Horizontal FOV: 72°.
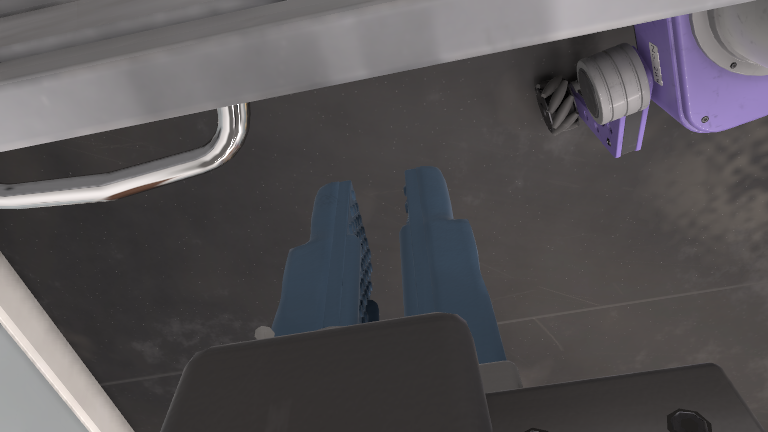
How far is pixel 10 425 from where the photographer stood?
1.147m

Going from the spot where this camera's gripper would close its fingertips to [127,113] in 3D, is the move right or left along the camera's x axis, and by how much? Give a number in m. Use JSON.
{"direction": "left", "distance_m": 0.066}

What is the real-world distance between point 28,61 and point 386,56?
0.100 meters

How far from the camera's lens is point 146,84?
0.130 metres

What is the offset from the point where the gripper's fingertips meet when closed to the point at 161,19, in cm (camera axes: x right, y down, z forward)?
(-6.2, -5.4, -1.2)

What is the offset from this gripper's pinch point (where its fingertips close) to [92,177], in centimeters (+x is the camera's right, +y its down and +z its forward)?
(-11.6, -1.5, 5.1)

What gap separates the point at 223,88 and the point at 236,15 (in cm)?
2.4

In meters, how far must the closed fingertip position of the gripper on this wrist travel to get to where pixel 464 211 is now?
1.006

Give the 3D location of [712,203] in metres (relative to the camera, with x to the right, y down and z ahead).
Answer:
(0.713, -0.027, 1.150)

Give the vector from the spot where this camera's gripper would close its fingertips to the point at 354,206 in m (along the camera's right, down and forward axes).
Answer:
(-0.009, -0.002, -0.013)

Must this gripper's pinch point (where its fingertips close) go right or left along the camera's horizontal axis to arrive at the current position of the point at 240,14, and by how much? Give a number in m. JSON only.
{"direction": "left", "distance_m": 0.039}

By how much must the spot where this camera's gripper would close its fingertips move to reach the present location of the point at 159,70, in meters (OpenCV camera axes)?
(-0.055, -0.035, -0.030)

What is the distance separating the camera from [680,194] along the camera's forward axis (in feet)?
3.728

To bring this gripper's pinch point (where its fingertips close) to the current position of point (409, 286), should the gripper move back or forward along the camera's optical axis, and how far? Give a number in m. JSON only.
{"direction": "back", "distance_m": 0.049}

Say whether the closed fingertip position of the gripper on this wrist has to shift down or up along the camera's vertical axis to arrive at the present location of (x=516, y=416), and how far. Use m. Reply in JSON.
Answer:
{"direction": "down", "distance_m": 0.026}

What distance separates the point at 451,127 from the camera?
1042mm

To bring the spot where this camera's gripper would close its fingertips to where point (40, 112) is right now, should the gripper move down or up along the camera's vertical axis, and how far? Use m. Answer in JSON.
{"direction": "up", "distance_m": 0.025}

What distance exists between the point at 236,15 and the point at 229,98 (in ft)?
0.084

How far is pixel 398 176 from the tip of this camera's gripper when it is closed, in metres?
0.945

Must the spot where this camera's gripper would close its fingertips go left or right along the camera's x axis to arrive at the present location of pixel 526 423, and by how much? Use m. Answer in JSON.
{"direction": "right", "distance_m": 0.017}
